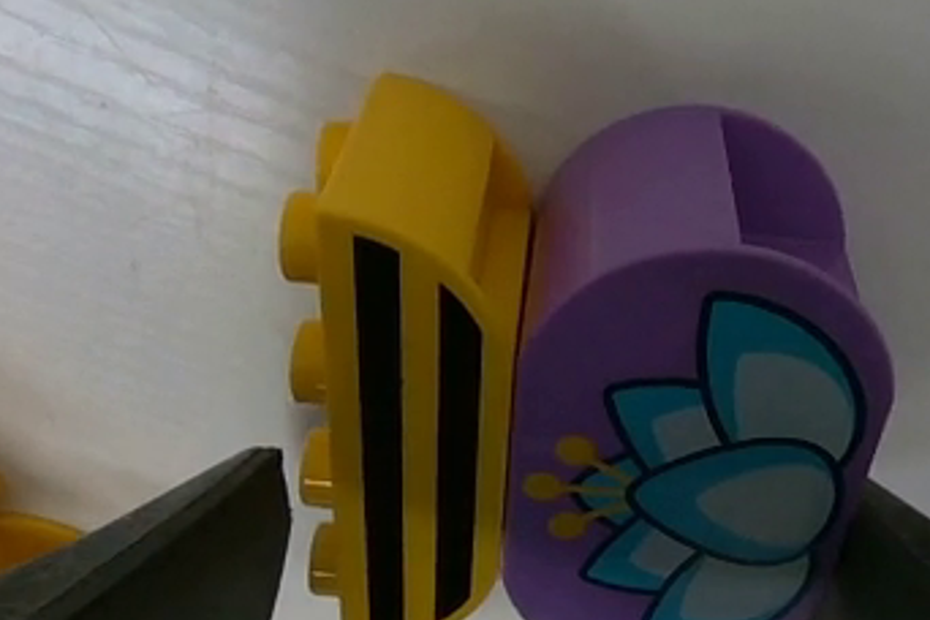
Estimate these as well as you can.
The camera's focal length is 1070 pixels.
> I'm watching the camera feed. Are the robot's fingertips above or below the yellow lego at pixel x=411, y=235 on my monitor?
below
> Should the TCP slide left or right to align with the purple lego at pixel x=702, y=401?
right
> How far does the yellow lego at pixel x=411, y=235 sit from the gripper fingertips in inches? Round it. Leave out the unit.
2
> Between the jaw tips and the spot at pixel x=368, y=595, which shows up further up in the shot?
the jaw tips
